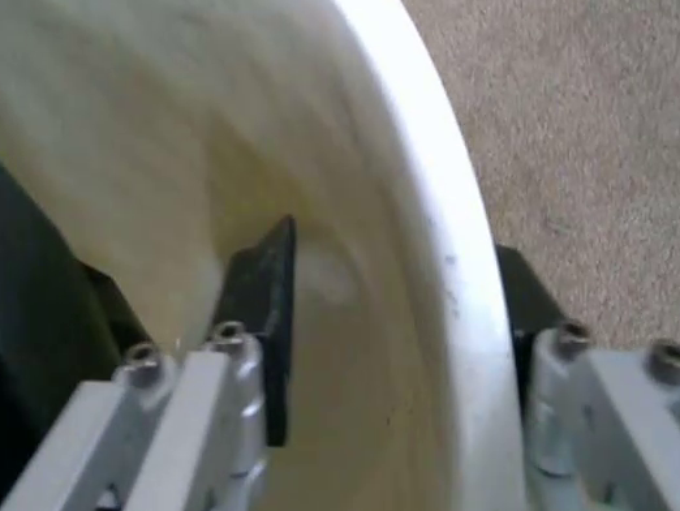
pixel (564,167) camera distance - 33cm
pixel (599,183) distance to camera - 33cm
estimated 3D distance, pixel (554,60) to pixel (599,183) - 8cm
